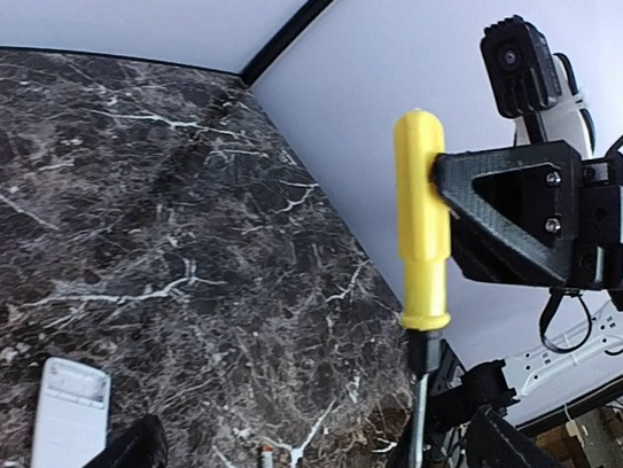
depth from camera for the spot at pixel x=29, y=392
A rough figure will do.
23cm
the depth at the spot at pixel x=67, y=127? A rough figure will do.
38cm
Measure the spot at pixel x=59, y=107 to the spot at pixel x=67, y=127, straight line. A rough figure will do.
4cm
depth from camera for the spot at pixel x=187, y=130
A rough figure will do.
55cm
